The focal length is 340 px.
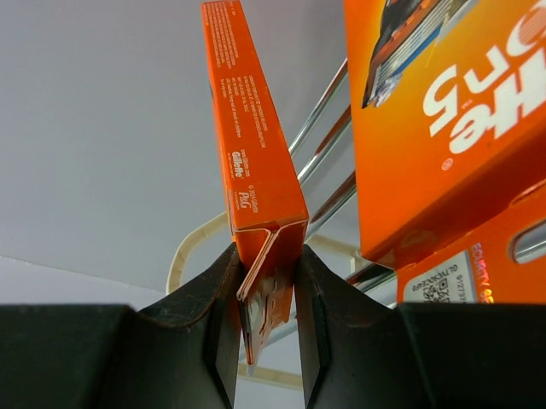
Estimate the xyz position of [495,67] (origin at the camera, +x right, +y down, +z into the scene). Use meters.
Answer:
(0.045, -0.027, 0.067)

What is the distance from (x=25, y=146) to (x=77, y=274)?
0.379 m

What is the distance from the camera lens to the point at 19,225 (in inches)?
21.79

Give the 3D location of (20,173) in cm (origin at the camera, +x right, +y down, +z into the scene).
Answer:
(-33.6, -4.0, 44.4)

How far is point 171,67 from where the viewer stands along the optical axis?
0.986ft

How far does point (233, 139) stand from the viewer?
12.0 centimetres

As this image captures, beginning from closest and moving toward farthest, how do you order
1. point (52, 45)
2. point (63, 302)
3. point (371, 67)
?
point (371, 67)
point (52, 45)
point (63, 302)

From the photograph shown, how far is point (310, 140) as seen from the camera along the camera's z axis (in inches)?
13.43

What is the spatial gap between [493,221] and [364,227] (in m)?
0.031

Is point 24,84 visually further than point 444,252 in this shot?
Yes

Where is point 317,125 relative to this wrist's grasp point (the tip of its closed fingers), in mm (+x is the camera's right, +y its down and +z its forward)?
(48, -94, 175)

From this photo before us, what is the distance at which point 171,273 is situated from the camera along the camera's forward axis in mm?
349

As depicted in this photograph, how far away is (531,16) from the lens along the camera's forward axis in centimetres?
6.3

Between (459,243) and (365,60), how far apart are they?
85mm

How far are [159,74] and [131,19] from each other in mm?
50

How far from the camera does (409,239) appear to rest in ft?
0.255

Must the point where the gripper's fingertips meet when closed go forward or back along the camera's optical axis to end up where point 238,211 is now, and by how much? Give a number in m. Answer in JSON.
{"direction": "back", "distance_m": 0.048}

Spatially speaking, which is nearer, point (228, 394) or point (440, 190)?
point (440, 190)

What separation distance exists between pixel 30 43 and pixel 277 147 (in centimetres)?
30.5

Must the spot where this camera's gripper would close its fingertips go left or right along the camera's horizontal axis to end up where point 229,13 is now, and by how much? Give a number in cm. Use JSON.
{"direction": "left", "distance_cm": 2.0}

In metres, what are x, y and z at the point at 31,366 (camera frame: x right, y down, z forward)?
(-0.022, 0.015, 0.030)

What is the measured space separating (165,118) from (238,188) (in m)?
0.274

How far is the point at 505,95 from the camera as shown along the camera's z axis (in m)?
0.062

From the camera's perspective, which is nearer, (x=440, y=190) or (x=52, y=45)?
(x=440, y=190)

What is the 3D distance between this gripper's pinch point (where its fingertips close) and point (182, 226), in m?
0.392

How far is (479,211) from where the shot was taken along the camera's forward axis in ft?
0.219

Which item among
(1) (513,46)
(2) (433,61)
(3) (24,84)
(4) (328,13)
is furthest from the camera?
(3) (24,84)
